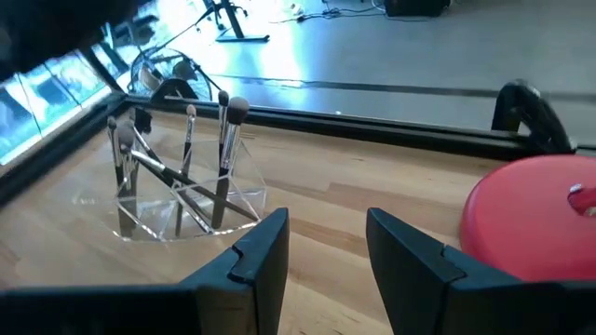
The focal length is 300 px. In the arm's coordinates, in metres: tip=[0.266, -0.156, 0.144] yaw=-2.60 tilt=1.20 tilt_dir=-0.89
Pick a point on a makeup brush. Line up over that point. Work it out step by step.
Makeup brush: at (238, 106)
Spot straight below the gripper: below the image
Error right in the image ≈ -0.088 m
Error up in the image ≈ 0.177 m
Image right, in the arm's axes = (cos(yaw), sin(yaw)) = (cos(-2.60), sin(-2.60)) = (-0.857, -0.516)
Image up, in the arm's axes = (-sin(yaw), cos(yaw)) = (0.516, -0.857)
Move = error right × image right + error up × image up = -0.088 × (-0.857, -0.516) + 0.177 × (0.516, -0.857) = (0.167, -0.106) m
New position = tip + move = (0.266, -0.156) + (0.167, -0.106) = (0.433, -0.262) m
Length of the move = √(0.167² + (-0.106)²) = 0.198 m
Already lined up (within 0.02 m)? 0.198 ≥ 0.02, so no
